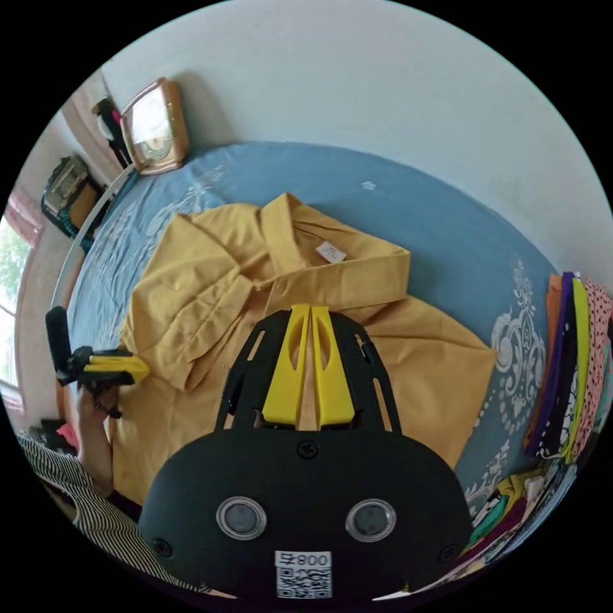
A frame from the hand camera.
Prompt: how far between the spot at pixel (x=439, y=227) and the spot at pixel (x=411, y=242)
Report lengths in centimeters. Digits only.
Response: 9.6

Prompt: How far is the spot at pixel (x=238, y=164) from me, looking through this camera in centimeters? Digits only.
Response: 40.8

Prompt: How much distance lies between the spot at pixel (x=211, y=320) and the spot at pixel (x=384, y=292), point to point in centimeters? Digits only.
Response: 27.7

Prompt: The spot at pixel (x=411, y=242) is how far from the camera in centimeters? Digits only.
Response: 29.1

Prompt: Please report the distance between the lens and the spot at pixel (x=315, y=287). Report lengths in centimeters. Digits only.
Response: 23.6

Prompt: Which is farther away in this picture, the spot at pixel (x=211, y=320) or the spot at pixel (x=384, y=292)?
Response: spot at pixel (x=211, y=320)

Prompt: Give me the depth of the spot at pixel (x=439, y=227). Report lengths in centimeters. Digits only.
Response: 29.4

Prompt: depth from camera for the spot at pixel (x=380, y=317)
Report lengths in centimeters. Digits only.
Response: 24.4

